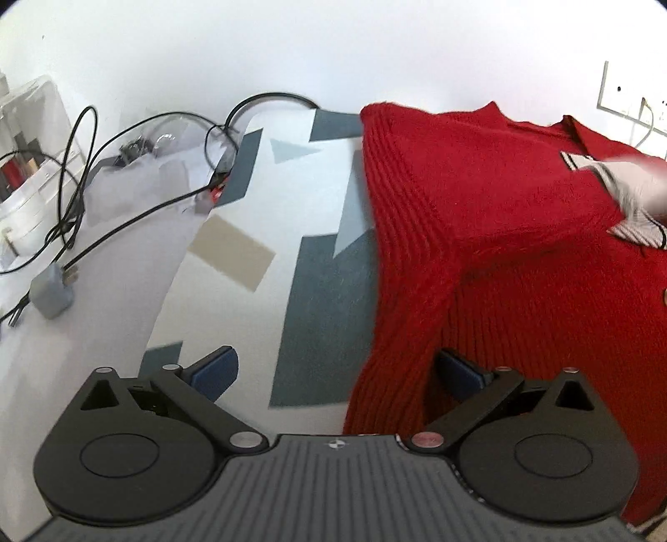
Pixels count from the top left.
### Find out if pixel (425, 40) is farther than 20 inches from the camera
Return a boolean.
False

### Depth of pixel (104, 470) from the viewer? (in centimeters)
It's roughly 4.1 centimeters from the lens.

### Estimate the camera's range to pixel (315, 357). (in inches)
Depth: 7.1 inches.

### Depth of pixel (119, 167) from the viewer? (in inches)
I'd say 14.7 inches.

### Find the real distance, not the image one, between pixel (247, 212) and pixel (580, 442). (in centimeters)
Best guess: 27.7 centimeters.

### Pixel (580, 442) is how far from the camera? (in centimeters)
Approximately 4.8 centimeters.

